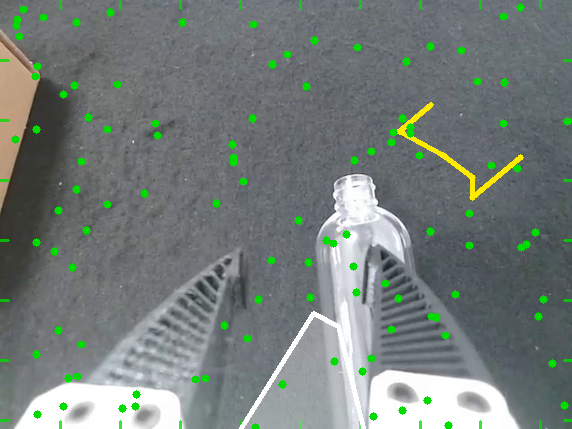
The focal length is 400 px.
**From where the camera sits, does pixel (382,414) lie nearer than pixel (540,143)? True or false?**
true

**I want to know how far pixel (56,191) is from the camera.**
22.9 cm.

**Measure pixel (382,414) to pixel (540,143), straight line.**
It's about 19.2 cm.

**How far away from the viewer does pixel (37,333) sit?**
20.3 cm from the camera.

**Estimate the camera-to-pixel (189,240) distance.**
It's roughly 21.2 cm from the lens.

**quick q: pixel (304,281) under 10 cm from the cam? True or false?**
false

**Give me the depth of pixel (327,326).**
Pixel (327,326) sits about 18.8 cm away.

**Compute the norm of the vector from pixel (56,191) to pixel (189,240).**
About 8.5 cm.

